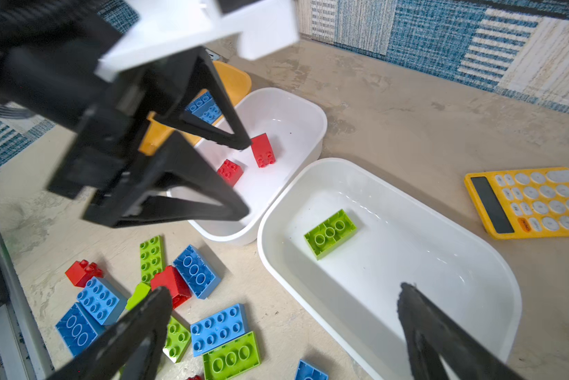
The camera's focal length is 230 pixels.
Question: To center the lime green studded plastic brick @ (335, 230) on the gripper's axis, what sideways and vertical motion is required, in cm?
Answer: 7 cm right; 12 cm down.

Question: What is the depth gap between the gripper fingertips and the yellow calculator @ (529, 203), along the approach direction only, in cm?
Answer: 18 cm.

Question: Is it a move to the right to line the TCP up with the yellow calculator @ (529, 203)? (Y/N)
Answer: Y.

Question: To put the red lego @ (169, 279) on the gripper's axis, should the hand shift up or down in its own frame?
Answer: Down.

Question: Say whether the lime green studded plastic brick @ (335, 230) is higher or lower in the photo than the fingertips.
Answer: Higher.

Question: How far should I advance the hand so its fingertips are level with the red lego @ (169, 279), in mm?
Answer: 152 mm.

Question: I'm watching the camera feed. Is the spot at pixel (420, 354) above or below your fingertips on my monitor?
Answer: Below.

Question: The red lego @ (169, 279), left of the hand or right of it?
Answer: Left.

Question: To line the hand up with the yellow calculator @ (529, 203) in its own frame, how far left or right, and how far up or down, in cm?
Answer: 31 cm right; 8 cm down.

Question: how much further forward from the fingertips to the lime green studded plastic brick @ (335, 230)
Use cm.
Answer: 18 cm.

